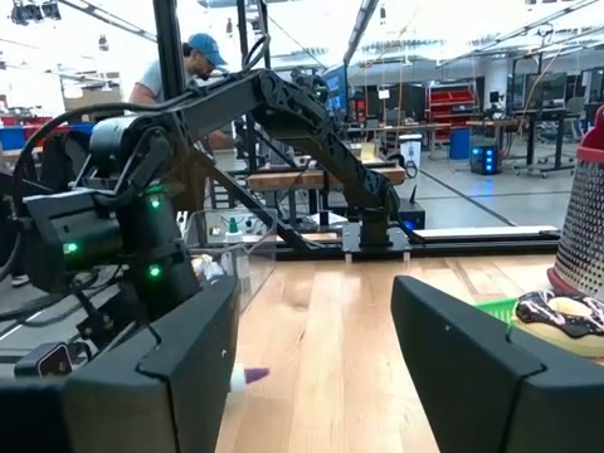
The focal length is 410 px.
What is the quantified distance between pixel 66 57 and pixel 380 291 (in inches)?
212.56

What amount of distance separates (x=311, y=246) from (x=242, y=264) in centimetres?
21.8

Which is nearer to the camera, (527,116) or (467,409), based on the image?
(467,409)

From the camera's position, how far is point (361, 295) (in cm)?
62.3

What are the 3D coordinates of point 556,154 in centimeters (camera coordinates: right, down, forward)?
(333.7, -94.9, 548.0)

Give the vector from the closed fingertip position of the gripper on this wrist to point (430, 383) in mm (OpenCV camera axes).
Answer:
(22, 15, -23)

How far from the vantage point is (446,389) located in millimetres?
80

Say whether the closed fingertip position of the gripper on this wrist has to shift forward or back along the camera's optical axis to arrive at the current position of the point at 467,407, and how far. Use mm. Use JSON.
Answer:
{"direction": "back", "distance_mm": 36}

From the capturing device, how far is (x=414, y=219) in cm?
260.9

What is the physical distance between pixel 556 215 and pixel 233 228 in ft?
11.87

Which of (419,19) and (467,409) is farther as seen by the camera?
(419,19)

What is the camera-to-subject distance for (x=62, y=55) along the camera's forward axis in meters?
4.64

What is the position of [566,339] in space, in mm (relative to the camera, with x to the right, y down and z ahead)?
(212, 90, 336)

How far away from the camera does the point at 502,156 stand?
18.349 feet

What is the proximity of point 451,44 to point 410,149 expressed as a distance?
1.35 m

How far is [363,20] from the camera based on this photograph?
4.64 m

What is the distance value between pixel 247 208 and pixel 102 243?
47.2 cm

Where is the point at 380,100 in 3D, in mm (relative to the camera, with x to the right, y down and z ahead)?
(978, -1582, 5145)

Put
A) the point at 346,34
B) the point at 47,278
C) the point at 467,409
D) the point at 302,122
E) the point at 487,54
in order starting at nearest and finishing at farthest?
the point at 467,409, the point at 47,278, the point at 302,122, the point at 346,34, the point at 487,54

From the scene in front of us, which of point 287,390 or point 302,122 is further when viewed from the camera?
point 302,122

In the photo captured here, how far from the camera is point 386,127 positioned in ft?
17.11

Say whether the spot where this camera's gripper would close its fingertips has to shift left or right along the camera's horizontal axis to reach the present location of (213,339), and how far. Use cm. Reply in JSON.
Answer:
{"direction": "left", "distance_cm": 2.3}

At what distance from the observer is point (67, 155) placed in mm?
2803

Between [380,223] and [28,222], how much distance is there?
0.59 meters

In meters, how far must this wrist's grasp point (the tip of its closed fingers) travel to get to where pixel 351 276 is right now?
0.60

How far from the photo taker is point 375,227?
0.78 m

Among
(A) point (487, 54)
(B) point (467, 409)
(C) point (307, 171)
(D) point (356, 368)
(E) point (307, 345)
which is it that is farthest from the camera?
(A) point (487, 54)
